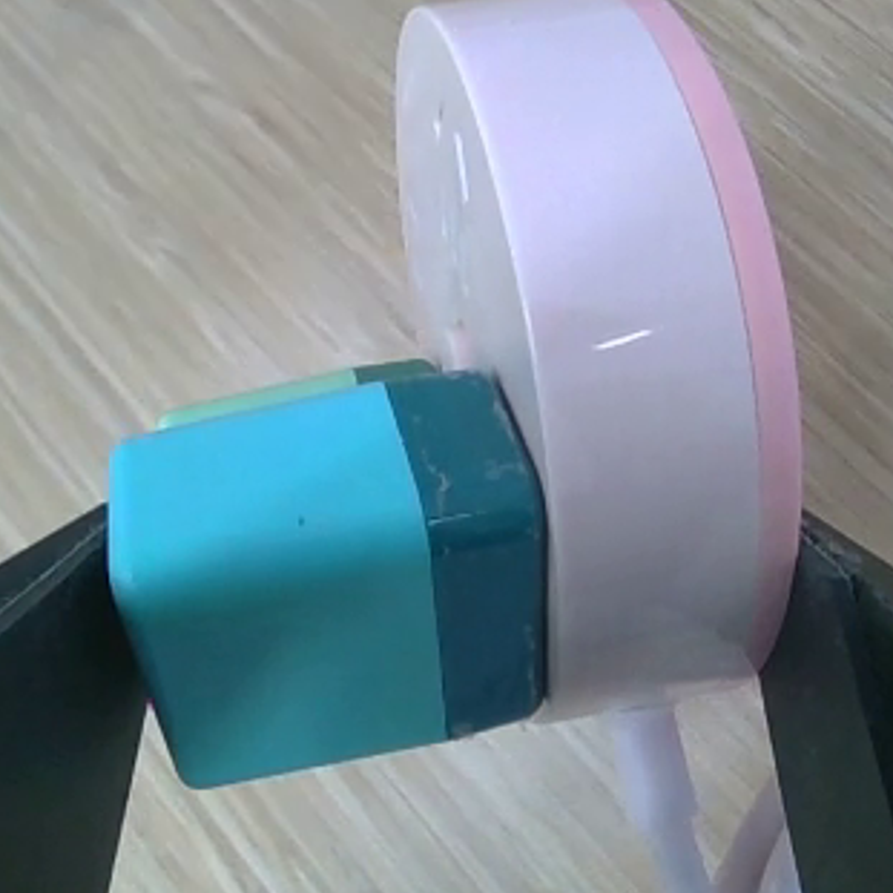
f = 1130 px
(1) the teal-green plug how wide
Solution: 1.6 in.
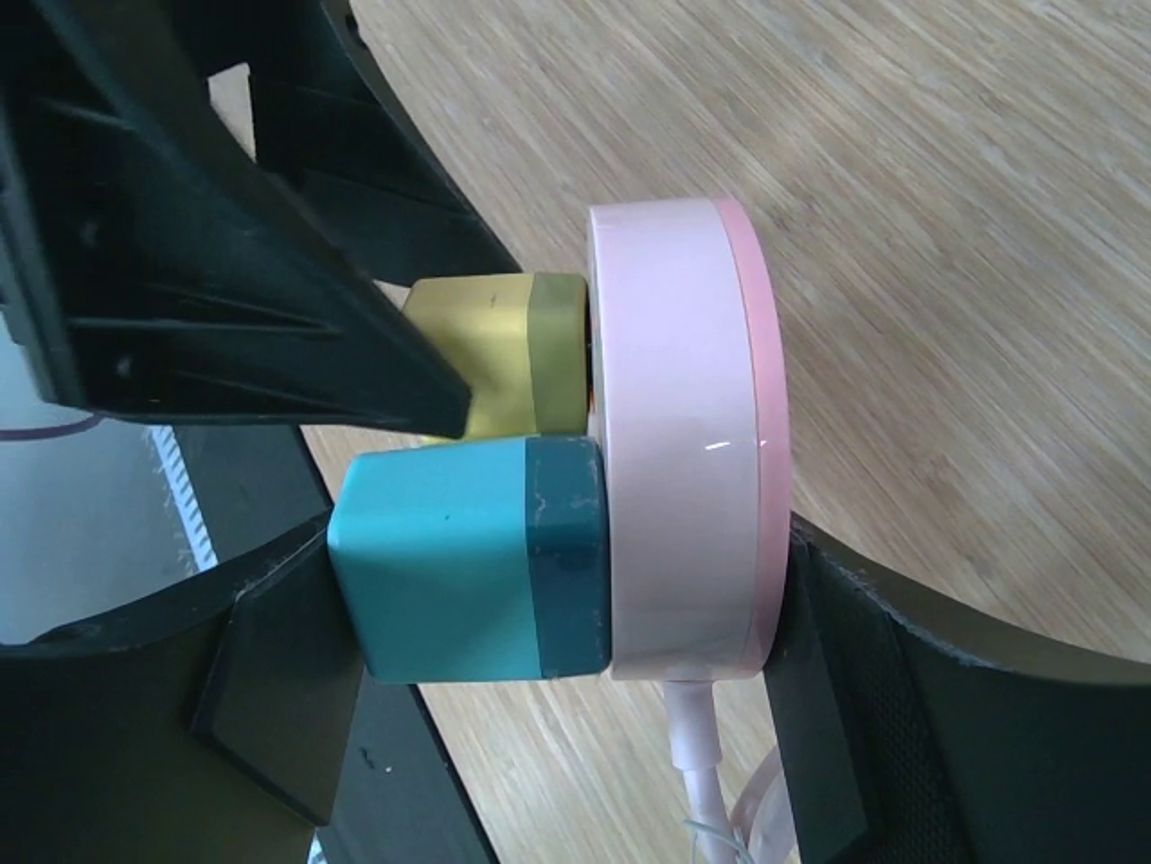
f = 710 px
(2) the teal plug block how wide
Solution: 1.7 in.
